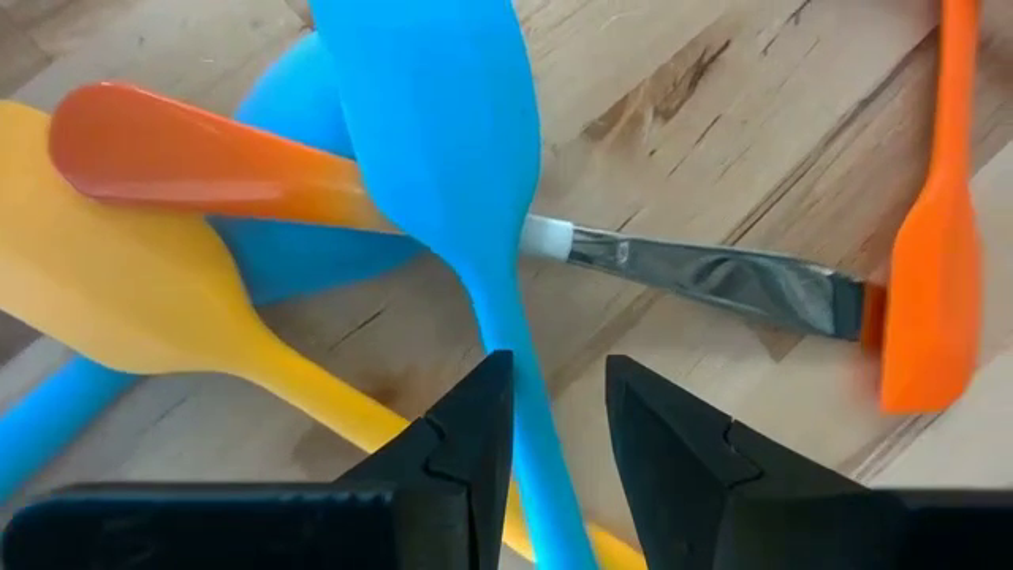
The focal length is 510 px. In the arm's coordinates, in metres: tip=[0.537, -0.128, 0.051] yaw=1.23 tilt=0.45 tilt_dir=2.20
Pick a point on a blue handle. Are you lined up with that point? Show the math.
Blue handle: at (51, 414)
Where the gripper would land: (549, 375)
Offset right in the image ~ -0.107 m
Offset up in the image ~ -0.008 m
Image right, in the arm's axes = (cos(yaw), sin(yaw)) = (cos(1.23), sin(1.23)) = (0.334, 0.942)
Image up, in the arm's axes = (-sin(yaw), cos(yaw)) = (-0.942, 0.334)
Move = offset right * image right + offset up * image up = -0.107 * (0.334, 0.942) + (-0.008) * (-0.942, 0.334) = (-0.028, -0.103) m
New position = tip + move = (0.537, -0.128) + (-0.028, -0.103) = (0.509, -0.231) m
Distance to move = sqrt((-0.028)**2 + (-0.103)**2) = 0.107 m
Lined up (within 0.02 m)? 0.107 >= 0.02, so no
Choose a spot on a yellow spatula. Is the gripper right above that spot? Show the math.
Yellow spatula: at (117, 274)
Where the gripper would land: (549, 375)
Offset right in the image ~ -0.087 m
Offset up in the image ~ 0.022 m
Image right, in the arm's axes = (cos(yaw), sin(yaw)) = (cos(1.23), sin(1.23)) = (0.334, 0.942)
Image up, in the arm's axes = (-sin(yaw), cos(yaw)) = (-0.942, 0.334)
Move = offset right * image right + offset up * image up = -0.087 * (0.334, 0.942) + 0.022 * (-0.942, 0.334) = (-0.050, -0.075) m
New position = tip + move = (0.537, -0.128) + (-0.050, -0.075) = (0.487, -0.203) m
Distance to move = sqrt((-0.050)**2 + (-0.075)**2) = 0.090 m
Lined up (within 0.02 m)? 0.090 >= 0.02, so no
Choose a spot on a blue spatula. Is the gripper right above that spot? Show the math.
Blue spatula: at (431, 57)
Where the gripper would land: (549, 375)
Offset right in the image ~ -0.028 m
Offset up in the image ~ 0.063 m
Image right, in the arm's axes = (cos(yaw), sin(yaw)) = (cos(1.23), sin(1.23)) = (0.334, 0.942)
Image up, in the arm's axes = (-sin(yaw), cos(yaw)) = (-0.942, 0.334)
Move = offset right * image right + offset up * image up = -0.028 * (0.334, 0.942) + 0.063 * (-0.942, 0.334) = (-0.069, -0.005) m
New position = tip + move = (0.537, -0.128) + (-0.069, -0.005) = (0.468, -0.133) m
Distance to move = sqrt((-0.069)**2 + (-0.005)**2) = 0.069 m
Lined up (within 0.02 m)? 0.069 >= 0.02, so no
